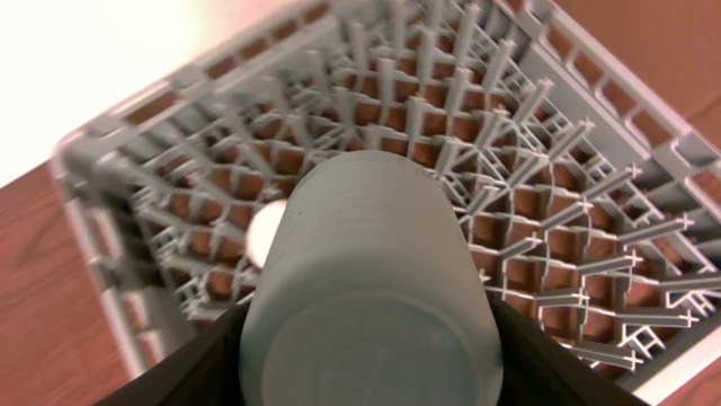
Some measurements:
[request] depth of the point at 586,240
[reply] approximately 0.362 m
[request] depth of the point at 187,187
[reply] approximately 0.428 m
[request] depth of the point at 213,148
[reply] approximately 0.433 m
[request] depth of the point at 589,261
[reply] approximately 0.339 m
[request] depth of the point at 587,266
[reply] approximately 0.341 m
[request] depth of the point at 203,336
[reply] approximately 0.074 m
